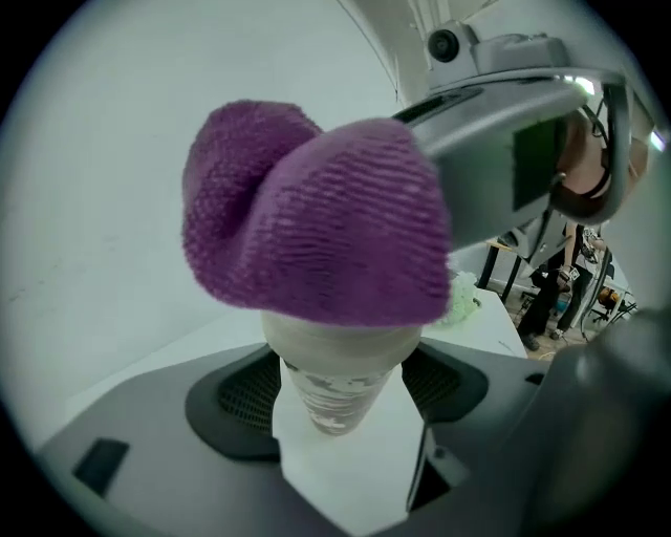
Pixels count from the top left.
Can you estimate how far the point at 401,352 is from the point at 427,359? Answer in a sentence. Answer: The 3D distance between the point at 427,359 and the point at 401,352 comes to 25 mm.
Say which is more distant from the camera: the point at 401,352 or the point at 471,338. Answer in a sentence. Answer: Given the point at 401,352 and the point at 471,338, the farther one from the lens is the point at 471,338.
What is the distance between the point at 356,348 and the point at 471,338, measured point to point? Answer in a sentence. Answer: The distance of the point at 356,348 from the point at 471,338 is about 333 mm.
Which is the far one, the point at 356,348 or the point at 455,319? Answer in a sentence. Answer: Checking the point at 356,348 against the point at 455,319, the farther from the camera turns out to be the point at 455,319.
For the point at 194,287 and the point at 330,121, which is farther from the camera? Answer in a sentence. Answer: Of the point at 194,287 and the point at 330,121, the one with the larger depth is the point at 330,121.
How long would a straight line from the point at 330,121 to the point at 455,319 be? Answer in a sentence. Answer: In the real scene, the point at 330,121 and the point at 455,319 are separated by 750 mm, point to point.
Need depth of the point at 427,359 from the camera. Answer in a sentence. Answer: Along the camera's viewing axis, the point at 427,359 is 73 mm out.
